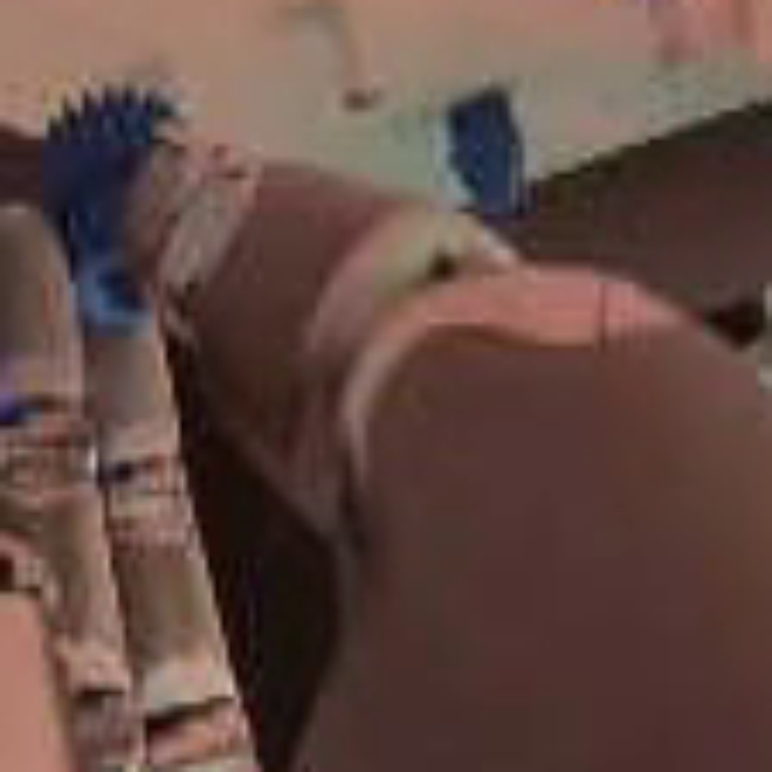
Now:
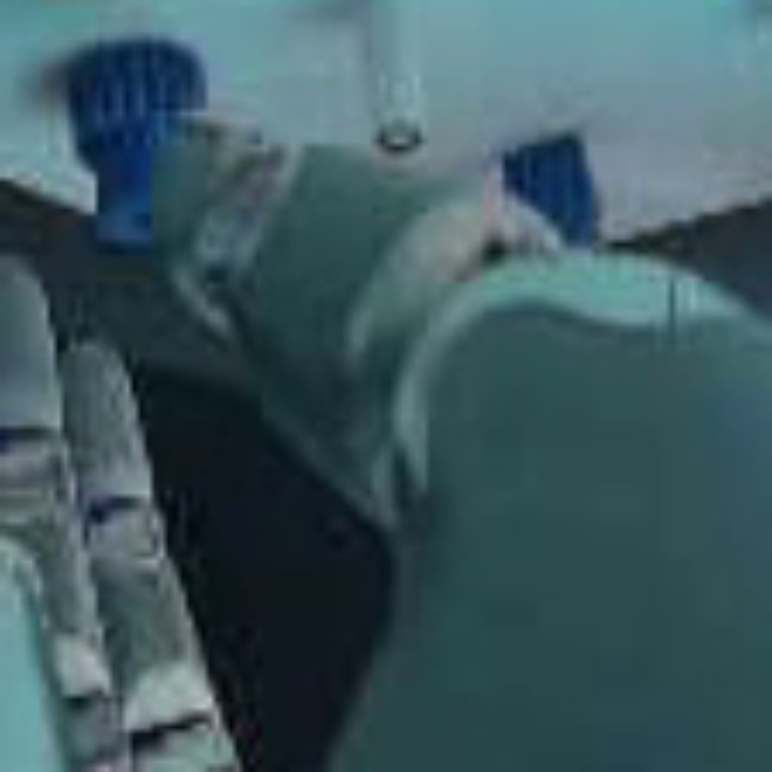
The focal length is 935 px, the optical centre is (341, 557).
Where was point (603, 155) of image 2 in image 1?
[524, 107]
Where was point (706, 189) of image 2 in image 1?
[612, 126]
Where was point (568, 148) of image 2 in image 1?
[496, 103]
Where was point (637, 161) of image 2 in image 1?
[550, 109]
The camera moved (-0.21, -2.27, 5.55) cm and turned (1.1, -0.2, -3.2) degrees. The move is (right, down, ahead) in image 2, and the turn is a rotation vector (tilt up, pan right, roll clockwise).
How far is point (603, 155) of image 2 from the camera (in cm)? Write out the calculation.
Match in image 1: (524, 107)
Lens distortion: too large to triangulate
Depth by eye: about 21.2 cm
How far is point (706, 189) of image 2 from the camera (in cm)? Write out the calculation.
Match in image 1: (612, 126)
Lens distortion: too large to triangulate
Depth by eye: about 24.1 cm
